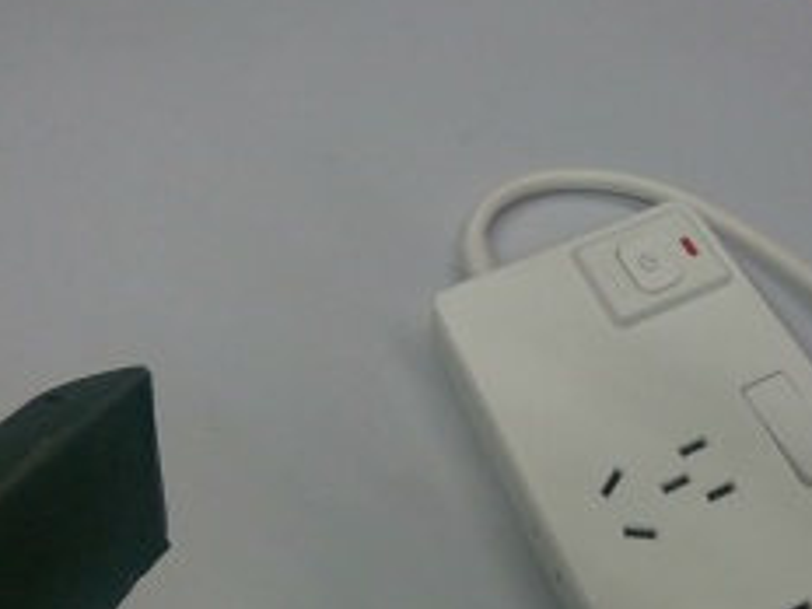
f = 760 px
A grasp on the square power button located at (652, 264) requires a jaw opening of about 3.5 centimeters.
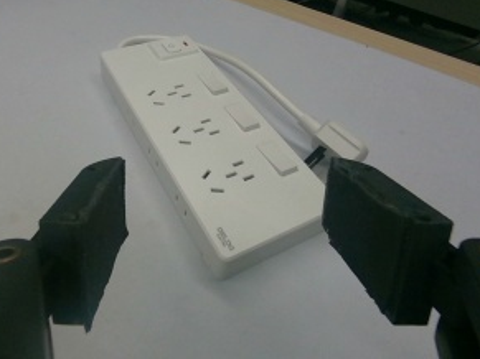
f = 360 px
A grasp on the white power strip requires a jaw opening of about 8.7 centimeters.
